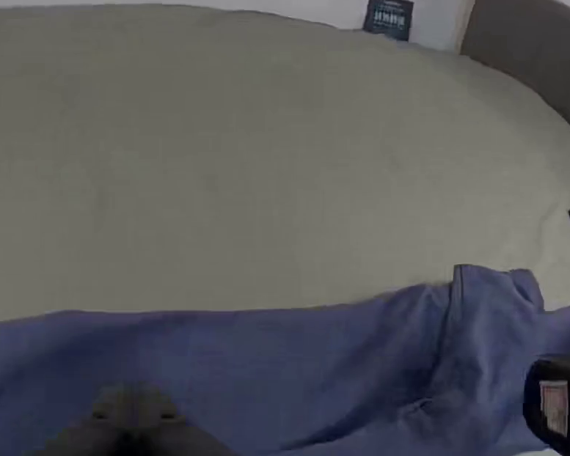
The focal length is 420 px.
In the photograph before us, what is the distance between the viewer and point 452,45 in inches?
54.18

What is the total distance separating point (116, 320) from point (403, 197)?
0.349 meters

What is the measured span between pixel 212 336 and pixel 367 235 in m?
0.205

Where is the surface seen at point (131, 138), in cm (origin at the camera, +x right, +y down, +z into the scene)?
(-16.0, -9.7, 41.6)

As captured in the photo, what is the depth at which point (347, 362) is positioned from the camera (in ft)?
0.861

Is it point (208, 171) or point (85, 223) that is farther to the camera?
point (208, 171)

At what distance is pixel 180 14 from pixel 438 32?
3.099 feet

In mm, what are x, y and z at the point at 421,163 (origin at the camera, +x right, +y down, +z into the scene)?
(189, -84, 556)

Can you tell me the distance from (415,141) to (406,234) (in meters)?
0.237

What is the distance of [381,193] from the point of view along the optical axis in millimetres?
466

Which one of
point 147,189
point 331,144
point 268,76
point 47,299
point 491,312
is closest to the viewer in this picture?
point 47,299

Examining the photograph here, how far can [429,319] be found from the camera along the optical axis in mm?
299

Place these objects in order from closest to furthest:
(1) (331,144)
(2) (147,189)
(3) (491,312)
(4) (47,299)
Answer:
(4) (47,299) → (3) (491,312) → (2) (147,189) → (1) (331,144)

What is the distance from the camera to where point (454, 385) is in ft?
0.853

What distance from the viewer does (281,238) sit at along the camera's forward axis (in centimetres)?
36.2

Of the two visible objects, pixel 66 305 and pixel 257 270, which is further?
pixel 257 270

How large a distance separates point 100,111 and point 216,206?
0.207 m

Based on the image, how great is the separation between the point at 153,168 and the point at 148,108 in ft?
0.429

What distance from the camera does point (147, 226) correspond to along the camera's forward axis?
0.325m

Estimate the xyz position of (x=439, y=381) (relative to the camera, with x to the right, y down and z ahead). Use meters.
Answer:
(0.110, 0.101, 0.267)

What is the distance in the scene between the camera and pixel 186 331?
245 mm

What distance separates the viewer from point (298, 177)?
442mm

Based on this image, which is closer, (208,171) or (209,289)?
(209,289)
